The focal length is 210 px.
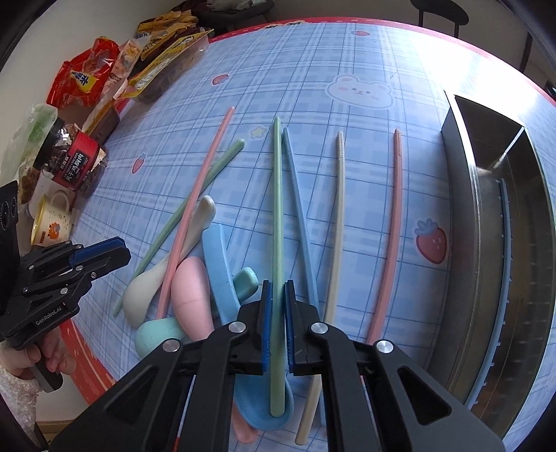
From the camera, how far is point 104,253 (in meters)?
0.130

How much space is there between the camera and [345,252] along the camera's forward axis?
12.9 centimetres

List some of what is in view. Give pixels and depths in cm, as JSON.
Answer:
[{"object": "green chopstick", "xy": [277, 208], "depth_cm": 14.6}, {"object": "blue spoon", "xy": [263, 407], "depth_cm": 10.2}]

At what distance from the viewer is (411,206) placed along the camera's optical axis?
12.2cm

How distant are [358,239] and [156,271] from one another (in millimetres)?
156

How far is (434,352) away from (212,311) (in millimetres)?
151

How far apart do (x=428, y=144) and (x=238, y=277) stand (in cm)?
17.5

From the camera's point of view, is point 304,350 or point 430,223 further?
point 430,223

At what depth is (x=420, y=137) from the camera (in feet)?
0.434

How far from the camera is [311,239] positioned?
0.137 m

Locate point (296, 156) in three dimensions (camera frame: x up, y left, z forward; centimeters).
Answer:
(5.8, -1.5, 15.9)

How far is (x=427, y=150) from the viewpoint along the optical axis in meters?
0.128

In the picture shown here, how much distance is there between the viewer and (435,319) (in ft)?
0.321

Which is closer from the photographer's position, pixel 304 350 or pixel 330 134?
pixel 304 350

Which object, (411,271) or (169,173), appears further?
(169,173)

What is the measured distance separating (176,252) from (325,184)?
0.124m

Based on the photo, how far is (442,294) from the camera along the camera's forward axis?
101 millimetres

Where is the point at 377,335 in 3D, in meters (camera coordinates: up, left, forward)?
(-0.061, -0.059, 0.104)
